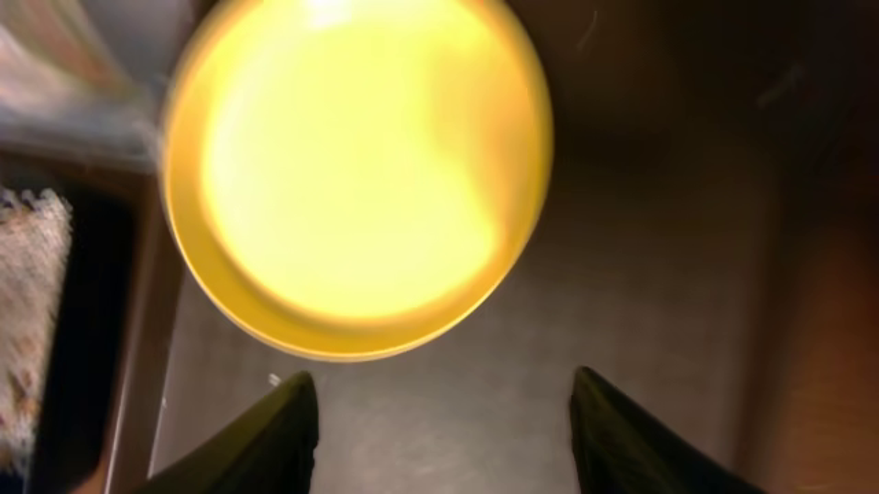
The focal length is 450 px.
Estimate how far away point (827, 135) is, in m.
0.188
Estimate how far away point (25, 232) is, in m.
0.255
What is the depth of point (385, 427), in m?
0.216
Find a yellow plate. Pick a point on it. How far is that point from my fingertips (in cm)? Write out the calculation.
Where the fingertips would meet: at (434, 408), depth: about 9.5 cm
Yellow plate: at (359, 131), depth: about 22.1 cm
Ahead = object depth - fingertip depth = 22.1 - 9.5 = 12.6 cm
Right of the fingertips: about -3.8 cm
Down from the fingertips: about -9.1 cm
Total distance = sqrt(ahead^2 + right^2 + down^2) = sqrt(12.6^2 + (-3.8)^2 + (-9.1)^2) = 16.0 cm
